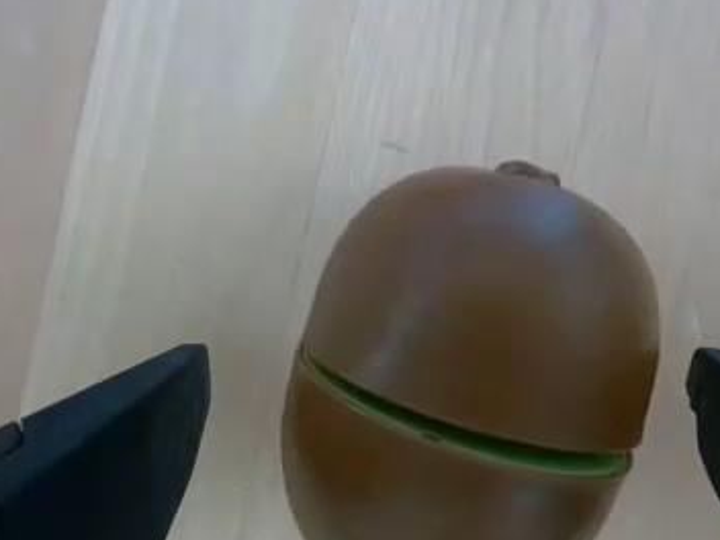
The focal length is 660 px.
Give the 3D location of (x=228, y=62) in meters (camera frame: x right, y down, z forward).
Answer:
(-0.024, -0.039, 0.124)

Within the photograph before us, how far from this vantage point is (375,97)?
123 millimetres

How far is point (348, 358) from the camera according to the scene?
8.7 centimetres

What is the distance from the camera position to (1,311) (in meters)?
0.13

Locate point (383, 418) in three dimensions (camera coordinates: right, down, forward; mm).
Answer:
(3, 19, 85)

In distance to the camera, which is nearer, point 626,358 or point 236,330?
point 626,358

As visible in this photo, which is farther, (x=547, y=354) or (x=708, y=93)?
(x=708, y=93)

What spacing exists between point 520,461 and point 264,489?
5.7 centimetres

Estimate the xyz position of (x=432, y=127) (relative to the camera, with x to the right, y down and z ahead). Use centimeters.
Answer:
(1.4, -2.6, 12.2)

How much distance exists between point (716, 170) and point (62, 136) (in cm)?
12.2

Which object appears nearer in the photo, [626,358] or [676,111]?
[626,358]

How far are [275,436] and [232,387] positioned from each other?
0.01m

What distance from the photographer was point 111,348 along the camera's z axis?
124 millimetres

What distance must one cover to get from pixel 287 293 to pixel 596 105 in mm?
67

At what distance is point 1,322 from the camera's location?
126 millimetres

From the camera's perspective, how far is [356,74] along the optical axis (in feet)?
0.40

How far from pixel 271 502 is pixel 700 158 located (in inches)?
3.99

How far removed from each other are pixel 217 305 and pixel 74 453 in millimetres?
53

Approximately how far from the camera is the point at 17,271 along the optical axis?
126 millimetres

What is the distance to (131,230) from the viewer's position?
125 millimetres

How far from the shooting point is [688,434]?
11.8cm
